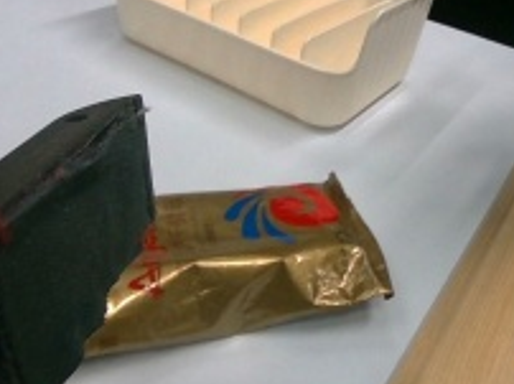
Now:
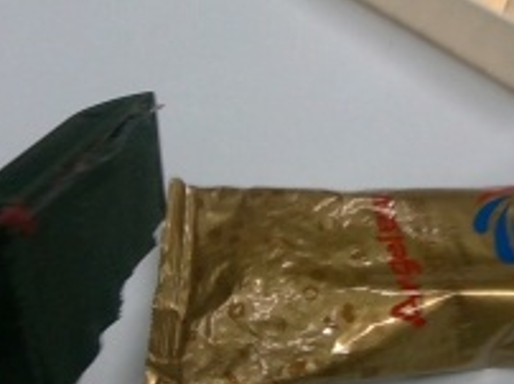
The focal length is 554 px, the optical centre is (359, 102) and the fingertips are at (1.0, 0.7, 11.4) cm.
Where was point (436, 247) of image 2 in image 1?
[186, 234]
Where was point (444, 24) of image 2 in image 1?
[225, 64]
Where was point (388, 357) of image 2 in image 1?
[127, 326]
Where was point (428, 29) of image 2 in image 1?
[215, 71]
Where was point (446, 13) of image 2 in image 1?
[225, 54]
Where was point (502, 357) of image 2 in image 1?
[247, 321]
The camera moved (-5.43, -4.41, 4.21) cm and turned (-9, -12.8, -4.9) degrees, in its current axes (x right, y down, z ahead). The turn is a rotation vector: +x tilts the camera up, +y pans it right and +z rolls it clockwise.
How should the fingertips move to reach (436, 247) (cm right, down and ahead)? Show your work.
In image 1: (186, 234)
Lens distortion: small
Corrected for the turn = (186, 234) rotated by (9, 12.8, 4.9) degrees = (311, 132)
Parallax in x = 311 - 436 = -125 px
Pixels from centre = 311 - 359 = -48 px
Depth = (focal length × move right - pixels from centre × move ahead) / parallax = (554 × (-5.43) - (-48) × 4.21) / (-125) = (-3008.22 - (-202.08)) / (-125) = -2806.14 / (-125) = 22.4 cm
Right of the camera = (x - centre x) × depth / focal length = (436 - 359) × 22.4 / 554 = 3.1 cm
Down from the camera = (y - centre y) × depth / focal length = (247 - 102) × 22.4 / 554 = 5.9 cm
From the fingertips = (right, down, depth) - fingertips = (3.1, 5.9, 22.4) - (1.0, 0.7, 11.4) = (2.1, 5.2, 11.0) cm
Between the fingers? no
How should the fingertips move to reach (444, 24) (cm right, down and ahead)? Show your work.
In image 1: (225, 64)
Lens distortion: small
Corrected for the turn = (225, 64) rotated by (9, 12.8, 4.9) degrees = (357, -29)
Parallax in x = 357 - 444 = -87 px
Pixels from centre = 357 - 359 = -2 px
Depth = (focal length × move right - pixels from centre × move ahead) / parallax = (554 × (-5.43) - (-2) × 4.21) / (-87) = (-3008.22 - (-8.42)) / (-87) = -2999.8 / (-87) = 34.5 cm
Right of the camera = (x - centre x) × depth / focal length = (444 - 359) × 34.5 / 554 = 5.3 cm
Down from the camera = (y - centre y) × depth / focal length = (24 - 102) × 34.5 / 554 = -4.9 cm
From the fingertips = (right, down, depth) - fingertips = (5.3, -4.9, 34.5) - (1.0, 0.7, 11.4) = (4.3, -5.6, 23.1) cm
Between the fingers? no
